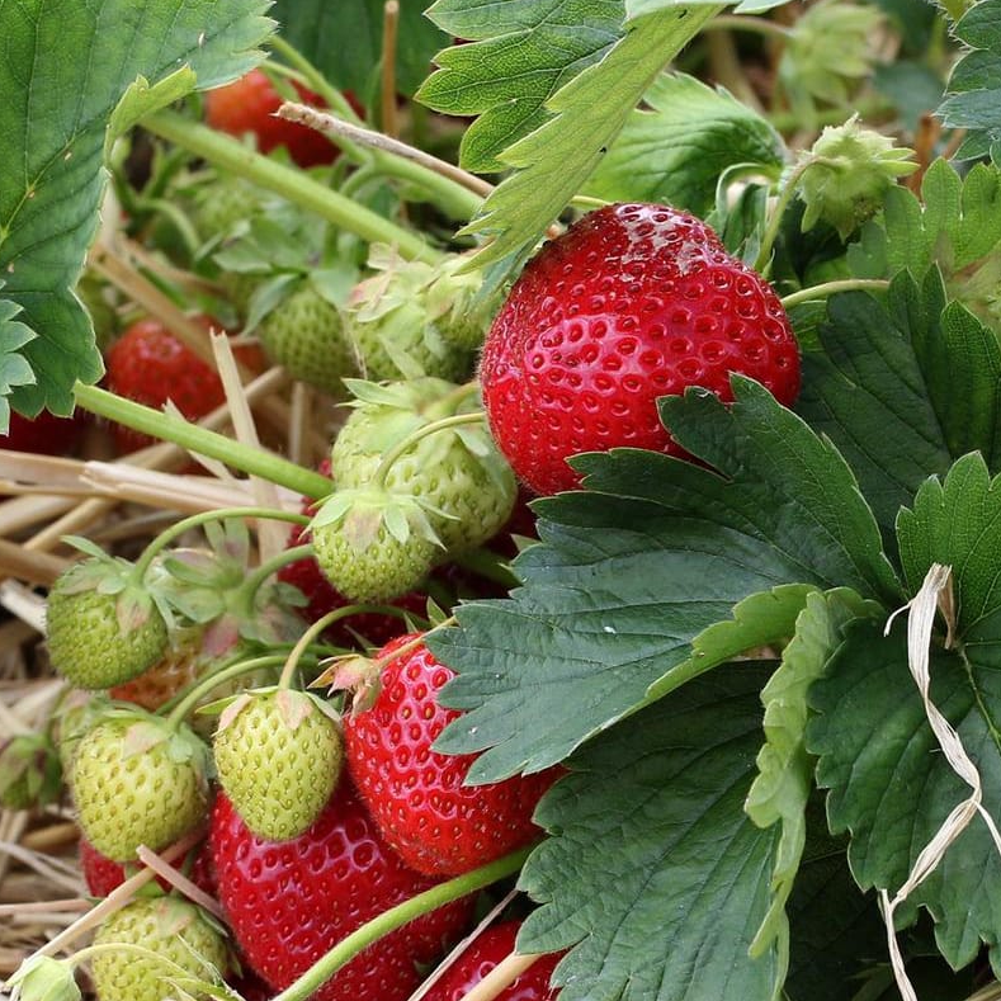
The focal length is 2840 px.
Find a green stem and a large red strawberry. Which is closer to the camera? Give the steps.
Green stem: at (289, 185), depth ≈ 47.5 cm
Large red strawberry: at (626, 339), depth ≈ 39.8 cm
Comparison: 39.8 < 47.5
Closer to the camera: large red strawberry
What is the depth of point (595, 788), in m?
0.401
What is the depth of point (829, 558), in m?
0.399
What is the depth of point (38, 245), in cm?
43.4
